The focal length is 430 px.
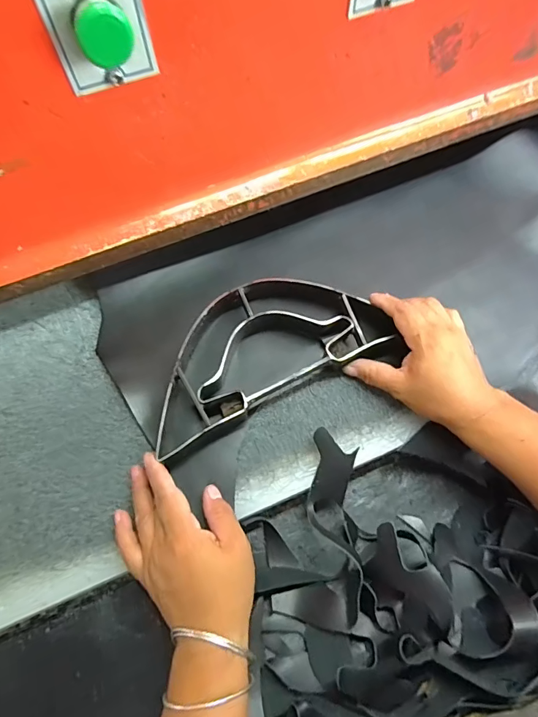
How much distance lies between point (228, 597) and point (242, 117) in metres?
0.386

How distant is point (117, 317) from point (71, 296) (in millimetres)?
62

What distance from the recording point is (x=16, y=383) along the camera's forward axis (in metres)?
0.418

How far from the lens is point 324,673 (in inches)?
13.15

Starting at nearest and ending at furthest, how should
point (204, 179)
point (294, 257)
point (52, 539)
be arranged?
point (52, 539) < point (204, 179) < point (294, 257)

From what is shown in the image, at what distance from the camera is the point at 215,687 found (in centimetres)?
28.3

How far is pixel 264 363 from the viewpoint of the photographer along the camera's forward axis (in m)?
0.428

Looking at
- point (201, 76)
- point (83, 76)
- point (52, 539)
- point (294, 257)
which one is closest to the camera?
point (83, 76)

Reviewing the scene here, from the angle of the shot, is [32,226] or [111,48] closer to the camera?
[111,48]

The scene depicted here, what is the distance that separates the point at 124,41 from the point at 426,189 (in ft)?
1.213

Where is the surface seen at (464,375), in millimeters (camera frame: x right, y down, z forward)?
(167, 14, 365)

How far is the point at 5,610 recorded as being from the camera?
34.4 cm

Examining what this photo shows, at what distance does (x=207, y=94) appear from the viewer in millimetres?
336

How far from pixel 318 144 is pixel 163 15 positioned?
207 millimetres

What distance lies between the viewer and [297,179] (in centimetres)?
42.8

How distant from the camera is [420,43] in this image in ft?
1.244

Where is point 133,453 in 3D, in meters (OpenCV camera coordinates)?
(-0.125, 0.088, 0.396)

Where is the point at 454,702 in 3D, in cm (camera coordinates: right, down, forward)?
(13.6, 25.1, 31.2)

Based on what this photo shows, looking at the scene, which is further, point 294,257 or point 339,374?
point 294,257

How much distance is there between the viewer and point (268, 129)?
0.393 metres

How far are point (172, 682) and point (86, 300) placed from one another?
354 millimetres

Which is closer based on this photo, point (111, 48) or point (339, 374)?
point (111, 48)

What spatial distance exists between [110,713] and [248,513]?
0.186 m
